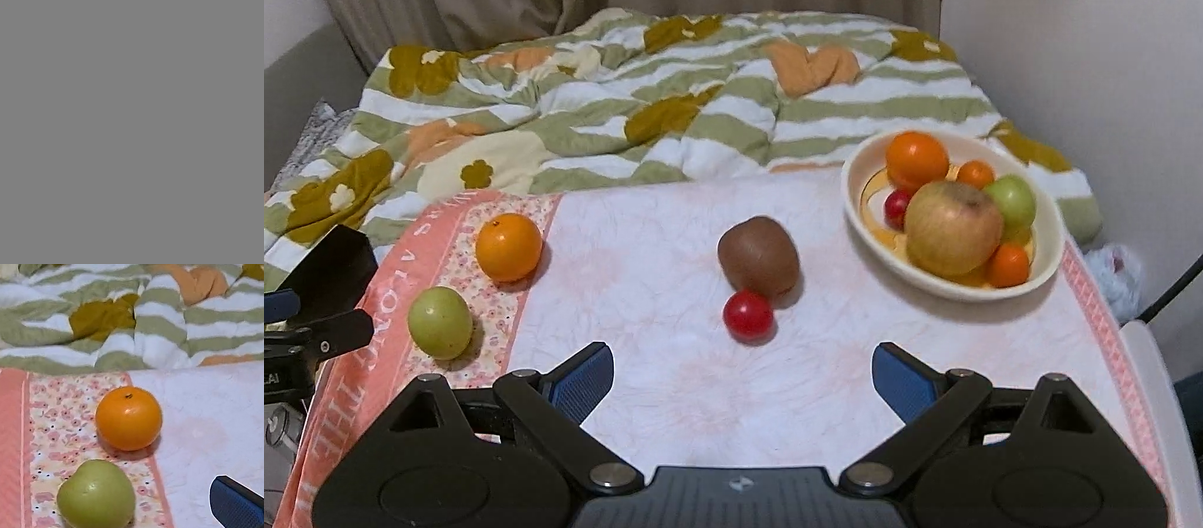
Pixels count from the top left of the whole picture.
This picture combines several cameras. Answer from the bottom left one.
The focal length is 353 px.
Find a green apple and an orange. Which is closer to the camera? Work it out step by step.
Green apple: at (96, 497), depth: about 22.9 cm
Orange: at (128, 418), depth: about 28.8 cm
Comparison: 22.9 < 28.8
Answer: green apple
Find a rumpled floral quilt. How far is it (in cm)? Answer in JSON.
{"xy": [6, 309], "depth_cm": 83.6}
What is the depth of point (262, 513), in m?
0.100
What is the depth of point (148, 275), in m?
0.953
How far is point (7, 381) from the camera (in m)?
0.383
